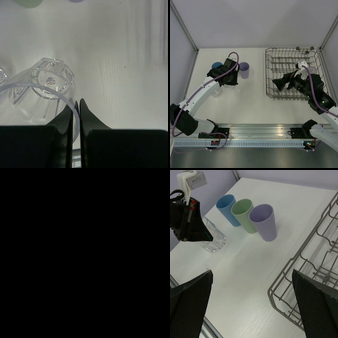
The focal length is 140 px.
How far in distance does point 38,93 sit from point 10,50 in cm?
19.7

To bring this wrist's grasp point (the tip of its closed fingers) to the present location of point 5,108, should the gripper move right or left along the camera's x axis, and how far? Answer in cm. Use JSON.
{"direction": "left", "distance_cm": 7.1}

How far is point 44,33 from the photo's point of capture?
291 mm

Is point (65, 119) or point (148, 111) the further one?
point (148, 111)

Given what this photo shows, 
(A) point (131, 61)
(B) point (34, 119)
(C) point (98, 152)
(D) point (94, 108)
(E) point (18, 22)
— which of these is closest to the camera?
(C) point (98, 152)

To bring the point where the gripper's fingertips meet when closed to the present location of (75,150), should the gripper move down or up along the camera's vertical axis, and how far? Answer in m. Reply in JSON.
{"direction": "down", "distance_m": 0.032}

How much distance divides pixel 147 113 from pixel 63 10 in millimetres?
326

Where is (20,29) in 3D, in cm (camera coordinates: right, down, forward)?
(-13.5, -11.6, 28.4)

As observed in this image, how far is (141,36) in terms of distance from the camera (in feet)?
1.036

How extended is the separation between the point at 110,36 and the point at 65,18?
105 mm

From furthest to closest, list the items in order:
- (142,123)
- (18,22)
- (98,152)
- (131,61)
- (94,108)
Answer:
(142,123) > (94,108) > (131,61) > (18,22) > (98,152)

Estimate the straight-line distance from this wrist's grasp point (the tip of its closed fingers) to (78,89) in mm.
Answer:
183

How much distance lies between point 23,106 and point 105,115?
9.89 inches

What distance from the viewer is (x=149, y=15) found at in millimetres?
306

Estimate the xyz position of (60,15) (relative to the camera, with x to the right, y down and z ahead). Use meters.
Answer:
(-0.050, -0.145, 0.286)

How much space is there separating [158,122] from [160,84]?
0.108 m

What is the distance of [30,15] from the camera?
27.9 centimetres

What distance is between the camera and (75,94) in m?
0.334

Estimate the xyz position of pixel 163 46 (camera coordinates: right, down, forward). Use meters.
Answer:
(0.185, -0.087, 0.327)

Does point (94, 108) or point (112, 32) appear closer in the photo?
point (112, 32)

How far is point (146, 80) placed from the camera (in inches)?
13.54

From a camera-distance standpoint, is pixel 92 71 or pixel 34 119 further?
pixel 92 71

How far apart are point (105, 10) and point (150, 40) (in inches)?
4.90

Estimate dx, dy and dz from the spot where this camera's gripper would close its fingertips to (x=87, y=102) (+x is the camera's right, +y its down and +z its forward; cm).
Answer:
(1.8, 2.8, 19.4)

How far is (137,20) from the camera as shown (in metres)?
0.306

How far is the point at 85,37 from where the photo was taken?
0.303 metres

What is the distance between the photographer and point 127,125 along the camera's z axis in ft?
1.223
